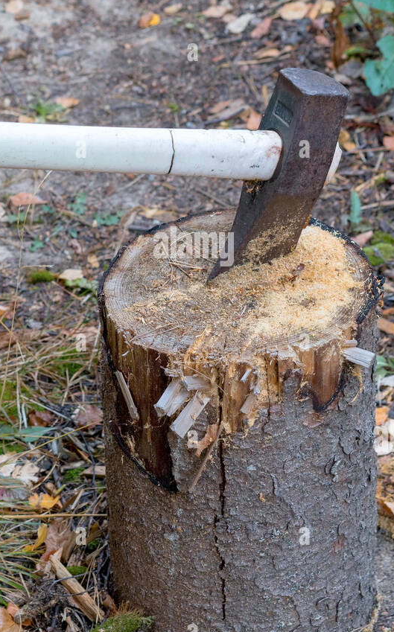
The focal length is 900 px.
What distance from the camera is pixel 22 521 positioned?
269 cm

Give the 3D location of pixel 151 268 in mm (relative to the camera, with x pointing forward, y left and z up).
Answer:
(2282, 115, 121)

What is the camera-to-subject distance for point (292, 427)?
2.03 meters

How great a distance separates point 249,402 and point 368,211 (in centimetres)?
202

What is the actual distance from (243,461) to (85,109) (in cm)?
270

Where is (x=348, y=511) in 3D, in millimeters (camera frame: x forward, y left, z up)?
(2244, -373, -480)

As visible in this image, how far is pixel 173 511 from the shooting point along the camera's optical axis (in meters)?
2.15

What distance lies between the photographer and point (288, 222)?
2140 mm

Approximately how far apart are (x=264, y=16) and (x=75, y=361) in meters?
2.45

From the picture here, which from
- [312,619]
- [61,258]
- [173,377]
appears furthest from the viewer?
[61,258]

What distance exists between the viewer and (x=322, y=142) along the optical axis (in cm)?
197

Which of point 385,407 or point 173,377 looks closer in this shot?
point 173,377

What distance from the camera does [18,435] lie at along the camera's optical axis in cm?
285

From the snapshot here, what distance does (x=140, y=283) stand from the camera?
7.30ft

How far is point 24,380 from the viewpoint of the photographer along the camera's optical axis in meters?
3.08

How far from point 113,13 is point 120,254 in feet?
9.45

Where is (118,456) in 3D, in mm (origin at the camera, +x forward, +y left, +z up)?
(2231, 192, -346)

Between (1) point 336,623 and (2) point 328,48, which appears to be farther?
(2) point 328,48

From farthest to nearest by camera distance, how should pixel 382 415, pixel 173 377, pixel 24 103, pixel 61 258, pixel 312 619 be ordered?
pixel 24 103, pixel 61 258, pixel 382 415, pixel 312 619, pixel 173 377

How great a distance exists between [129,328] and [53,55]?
2949 mm

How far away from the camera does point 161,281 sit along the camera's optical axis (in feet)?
7.31

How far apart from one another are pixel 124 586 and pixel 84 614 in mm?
157

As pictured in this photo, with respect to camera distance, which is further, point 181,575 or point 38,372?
point 38,372
